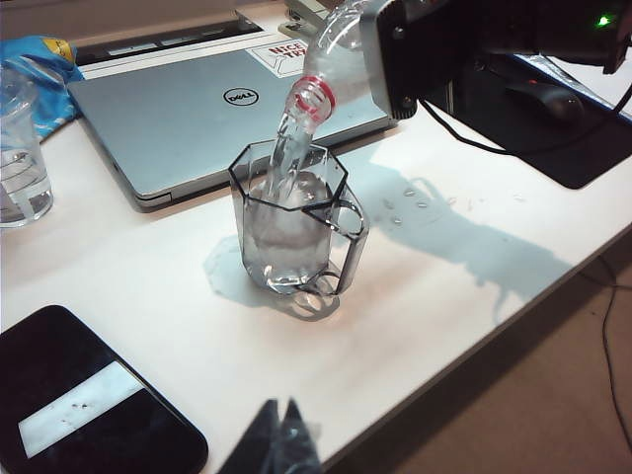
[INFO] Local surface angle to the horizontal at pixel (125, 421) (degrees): 1°
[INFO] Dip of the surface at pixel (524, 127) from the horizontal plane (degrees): 0°
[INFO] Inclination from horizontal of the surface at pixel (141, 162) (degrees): 0°
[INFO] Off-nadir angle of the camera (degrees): 44°
